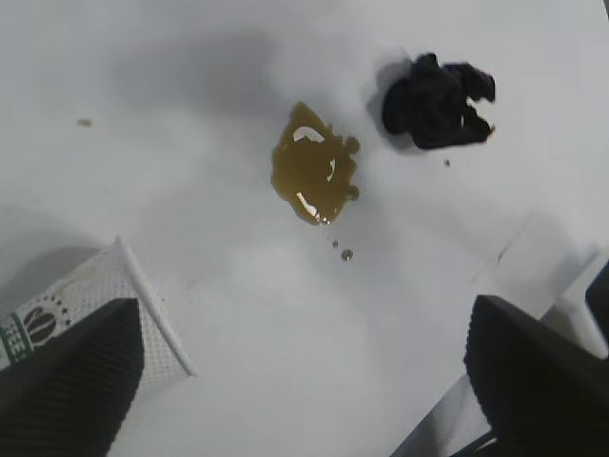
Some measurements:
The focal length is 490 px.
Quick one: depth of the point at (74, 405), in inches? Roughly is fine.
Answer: 4 inches
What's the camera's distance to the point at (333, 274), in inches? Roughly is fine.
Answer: 16 inches
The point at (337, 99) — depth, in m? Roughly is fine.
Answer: 0.39 metres
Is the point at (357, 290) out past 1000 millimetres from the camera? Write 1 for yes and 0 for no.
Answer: 0
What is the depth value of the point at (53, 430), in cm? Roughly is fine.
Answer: 8 centimetres
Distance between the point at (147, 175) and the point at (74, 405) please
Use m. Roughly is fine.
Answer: 0.26 metres
